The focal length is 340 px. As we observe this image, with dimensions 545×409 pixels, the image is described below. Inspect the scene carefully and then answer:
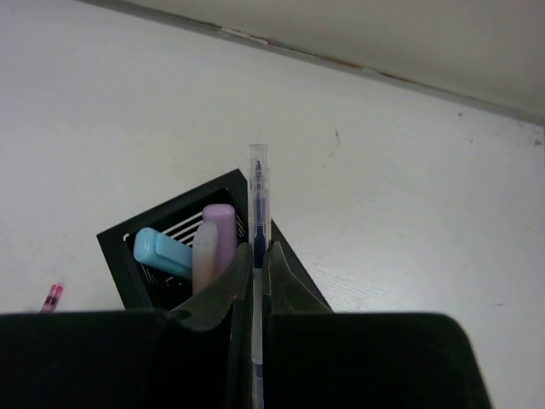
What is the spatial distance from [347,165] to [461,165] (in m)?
0.142

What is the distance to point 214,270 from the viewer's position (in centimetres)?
22.8

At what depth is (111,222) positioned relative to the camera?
14.19 inches

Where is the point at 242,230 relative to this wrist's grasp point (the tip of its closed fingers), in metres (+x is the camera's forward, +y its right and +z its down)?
(0.095, -0.018, -0.002)

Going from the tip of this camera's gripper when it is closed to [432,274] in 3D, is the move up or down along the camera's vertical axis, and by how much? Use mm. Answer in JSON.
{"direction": "down", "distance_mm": 51}

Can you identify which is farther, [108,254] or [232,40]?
[232,40]

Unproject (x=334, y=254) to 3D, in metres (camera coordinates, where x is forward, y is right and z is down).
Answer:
(0.353, 0.063, 0.050)

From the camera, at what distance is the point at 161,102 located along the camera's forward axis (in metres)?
0.443

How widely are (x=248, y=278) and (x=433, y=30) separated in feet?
1.520

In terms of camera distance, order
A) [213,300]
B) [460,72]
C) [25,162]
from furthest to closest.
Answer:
[460,72]
[25,162]
[213,300]

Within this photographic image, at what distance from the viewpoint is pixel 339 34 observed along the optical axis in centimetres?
47.7

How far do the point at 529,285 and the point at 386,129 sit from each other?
0.234 meters

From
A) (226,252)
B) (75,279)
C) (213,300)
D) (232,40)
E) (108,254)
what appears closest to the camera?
(213,300)

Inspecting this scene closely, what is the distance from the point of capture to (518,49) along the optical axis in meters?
0.415

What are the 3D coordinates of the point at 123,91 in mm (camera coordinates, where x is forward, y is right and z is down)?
(451, -203, -156)

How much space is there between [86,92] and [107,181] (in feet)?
0.501

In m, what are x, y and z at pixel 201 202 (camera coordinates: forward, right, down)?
(0.237, -0.051, -0.003)

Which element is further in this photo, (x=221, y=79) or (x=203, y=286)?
(x=221, y=79)

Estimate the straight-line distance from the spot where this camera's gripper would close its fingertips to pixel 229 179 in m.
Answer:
0.104

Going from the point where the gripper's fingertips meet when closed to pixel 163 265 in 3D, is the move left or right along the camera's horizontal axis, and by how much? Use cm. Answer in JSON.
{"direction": "left", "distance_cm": 6.7}

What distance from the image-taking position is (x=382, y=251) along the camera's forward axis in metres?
0.355

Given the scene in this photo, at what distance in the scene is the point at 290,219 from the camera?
0.370m

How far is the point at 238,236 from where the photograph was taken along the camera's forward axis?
0.804ft

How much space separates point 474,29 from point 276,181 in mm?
312

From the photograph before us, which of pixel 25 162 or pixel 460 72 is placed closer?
pixel 25 162

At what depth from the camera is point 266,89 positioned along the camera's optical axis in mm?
461

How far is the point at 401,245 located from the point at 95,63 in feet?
1.560
